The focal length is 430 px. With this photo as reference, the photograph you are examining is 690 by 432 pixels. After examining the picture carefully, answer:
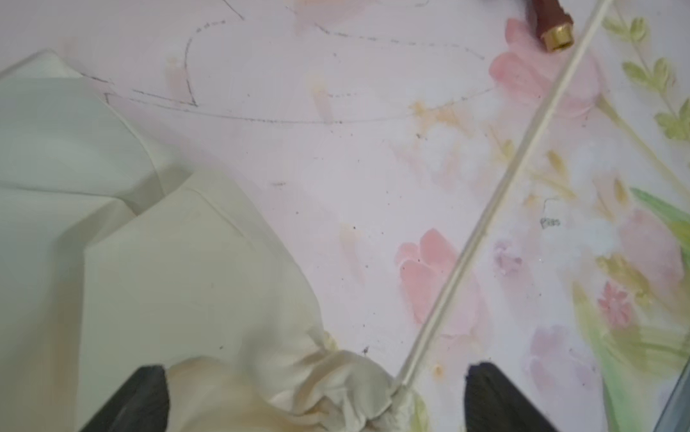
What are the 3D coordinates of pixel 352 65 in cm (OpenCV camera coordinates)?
(0.5, -10.7, 31.4)

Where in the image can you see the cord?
(526, 129)

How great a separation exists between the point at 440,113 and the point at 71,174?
24.9cm

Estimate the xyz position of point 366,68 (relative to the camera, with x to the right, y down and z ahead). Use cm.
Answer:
(1.6, -10.6, 31.7)

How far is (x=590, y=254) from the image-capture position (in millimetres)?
346

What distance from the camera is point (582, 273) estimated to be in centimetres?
34.1

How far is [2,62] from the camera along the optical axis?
24.5 centimetres

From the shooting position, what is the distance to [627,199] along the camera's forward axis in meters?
0.365

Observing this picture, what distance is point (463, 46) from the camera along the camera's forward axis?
13.60 inches

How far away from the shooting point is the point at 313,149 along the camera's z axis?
0.295 m

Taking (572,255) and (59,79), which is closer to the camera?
(59,79)

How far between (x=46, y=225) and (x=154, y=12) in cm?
16.2

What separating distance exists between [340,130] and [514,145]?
14.1cm

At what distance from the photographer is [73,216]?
0.194m

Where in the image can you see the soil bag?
(29, 249)

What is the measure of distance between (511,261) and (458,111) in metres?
0.109

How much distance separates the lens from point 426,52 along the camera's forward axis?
33.4cm

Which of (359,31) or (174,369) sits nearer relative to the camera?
(174,369)

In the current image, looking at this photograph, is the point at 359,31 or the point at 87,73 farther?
the point at 359,31
